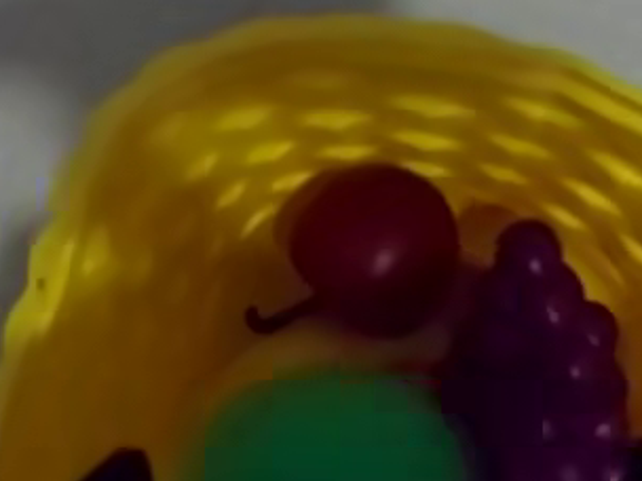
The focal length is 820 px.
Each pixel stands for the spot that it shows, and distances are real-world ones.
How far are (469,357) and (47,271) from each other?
0.116m

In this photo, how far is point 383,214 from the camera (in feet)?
0.765

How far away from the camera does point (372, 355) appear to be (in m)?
0.243

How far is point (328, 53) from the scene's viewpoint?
18.6 cm

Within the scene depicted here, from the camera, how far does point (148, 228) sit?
8.23 inches

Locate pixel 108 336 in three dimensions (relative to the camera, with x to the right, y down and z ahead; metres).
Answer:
(-0.055, 0.024, 0.204)

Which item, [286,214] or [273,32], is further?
[286,214]

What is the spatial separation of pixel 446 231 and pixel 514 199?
0.89 inches

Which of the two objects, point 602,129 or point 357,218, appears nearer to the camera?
point 602,129

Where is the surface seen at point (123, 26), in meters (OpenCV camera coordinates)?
(-0.074, -0.079, 0.291)

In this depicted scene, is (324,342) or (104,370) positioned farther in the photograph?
(324,342)

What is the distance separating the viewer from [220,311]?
24.7 cm

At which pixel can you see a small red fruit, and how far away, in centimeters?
[376, 243], 23.2 centimeters

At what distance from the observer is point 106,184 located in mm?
185

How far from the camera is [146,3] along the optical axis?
0.291 meters

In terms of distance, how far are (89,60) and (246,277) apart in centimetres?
10.9

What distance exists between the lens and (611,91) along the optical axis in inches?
7.03

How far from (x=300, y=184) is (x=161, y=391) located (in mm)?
74
